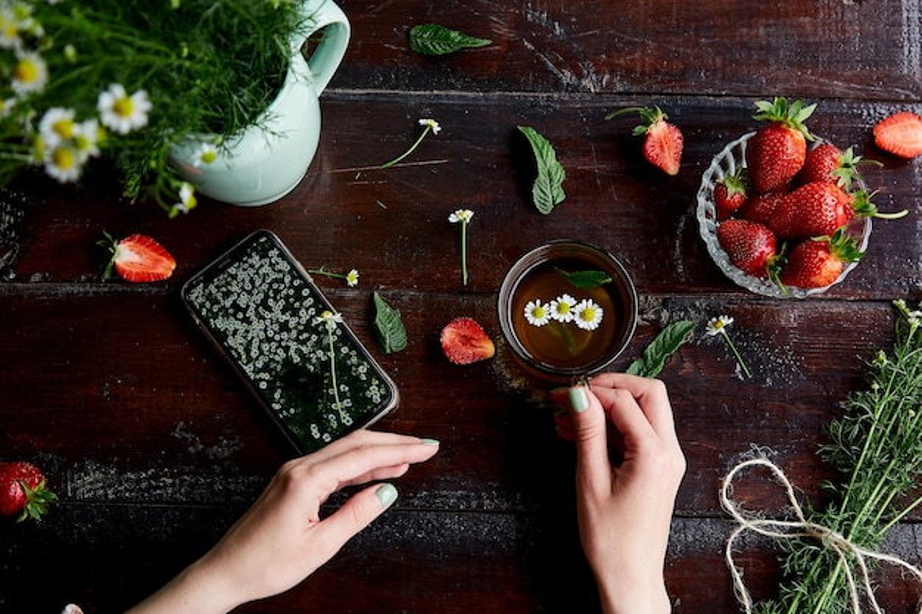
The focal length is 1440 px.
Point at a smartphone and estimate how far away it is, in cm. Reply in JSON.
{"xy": [287, 342], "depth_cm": 94.2}
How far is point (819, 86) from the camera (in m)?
0.958
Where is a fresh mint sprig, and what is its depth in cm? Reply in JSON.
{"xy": [545, 173], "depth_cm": 94.3}
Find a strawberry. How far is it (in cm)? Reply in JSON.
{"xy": [778, 145], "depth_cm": 89.6}
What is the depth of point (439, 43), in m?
0.955
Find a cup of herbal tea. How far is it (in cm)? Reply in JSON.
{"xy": [567, 309], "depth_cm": 93.5}
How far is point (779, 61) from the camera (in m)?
0.960
